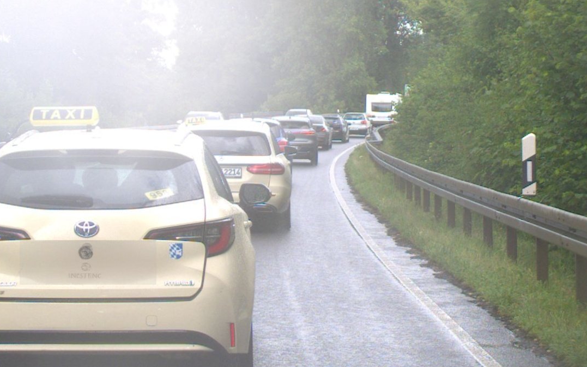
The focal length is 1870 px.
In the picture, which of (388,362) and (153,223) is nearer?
(153,223)

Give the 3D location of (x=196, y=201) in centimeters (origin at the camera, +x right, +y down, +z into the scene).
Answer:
(-60, 11, 1149)

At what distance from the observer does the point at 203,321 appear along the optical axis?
9491mm

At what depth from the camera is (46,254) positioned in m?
9.46

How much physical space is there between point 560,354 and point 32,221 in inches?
167

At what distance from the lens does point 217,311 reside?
9547mm

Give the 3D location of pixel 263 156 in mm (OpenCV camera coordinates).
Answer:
(-386, -350, 24218)

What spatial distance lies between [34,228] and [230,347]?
3.87 ft

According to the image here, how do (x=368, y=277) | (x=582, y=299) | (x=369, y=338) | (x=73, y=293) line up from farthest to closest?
(x=368, y=277) → (x=582, y=299) → (x=369, y=338) → (x=73, y=293)

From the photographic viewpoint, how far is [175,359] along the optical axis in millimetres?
9450

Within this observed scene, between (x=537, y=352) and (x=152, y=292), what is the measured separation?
3731 millimetres

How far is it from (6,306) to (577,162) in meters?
10.3

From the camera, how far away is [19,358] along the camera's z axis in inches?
373

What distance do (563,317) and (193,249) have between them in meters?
5.02

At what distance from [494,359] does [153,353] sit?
3098 millimetres

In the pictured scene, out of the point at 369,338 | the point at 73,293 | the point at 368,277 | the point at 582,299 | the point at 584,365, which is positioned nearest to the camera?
the point at 73,293

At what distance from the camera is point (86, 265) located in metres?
9.49

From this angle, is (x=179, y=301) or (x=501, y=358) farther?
(x=501, y=358)

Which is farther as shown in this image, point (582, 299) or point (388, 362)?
point (582, 299)

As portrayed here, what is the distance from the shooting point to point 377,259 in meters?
20.1

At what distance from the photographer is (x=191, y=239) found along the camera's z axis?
31.3 feet

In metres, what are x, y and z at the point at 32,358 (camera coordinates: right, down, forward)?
(-1.32, 0.88, 9.45)

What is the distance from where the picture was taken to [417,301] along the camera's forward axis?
1593 cm
